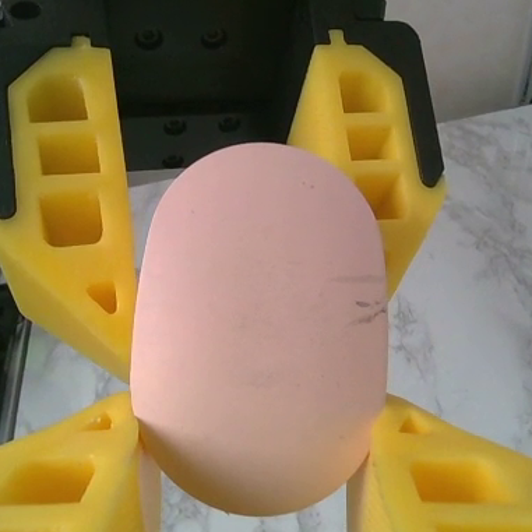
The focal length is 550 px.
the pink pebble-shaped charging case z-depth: 8.3 centimeters
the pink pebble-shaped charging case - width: 4.0 centimeters
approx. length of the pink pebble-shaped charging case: 5.9 centimeters
